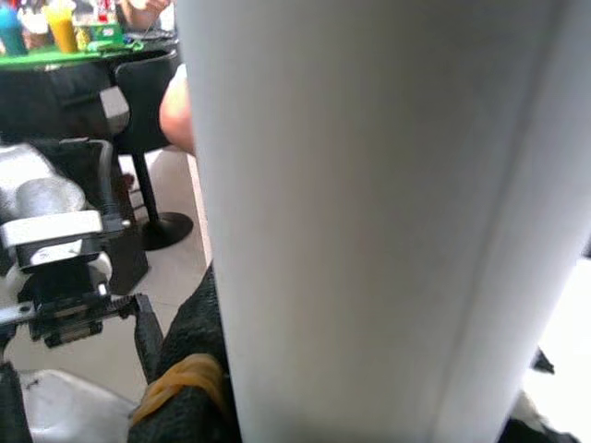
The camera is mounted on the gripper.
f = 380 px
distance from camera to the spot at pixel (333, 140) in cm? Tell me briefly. Depth: 4.1 cm.
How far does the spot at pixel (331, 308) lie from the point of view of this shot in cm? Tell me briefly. The camera is 5.0 cm from the spot at pixel (331, 308).
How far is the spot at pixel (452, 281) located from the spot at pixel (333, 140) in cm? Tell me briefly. Roughly 2.3 cm in a straight line.
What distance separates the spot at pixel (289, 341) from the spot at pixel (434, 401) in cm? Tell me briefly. That's roughly 2.5 cm.
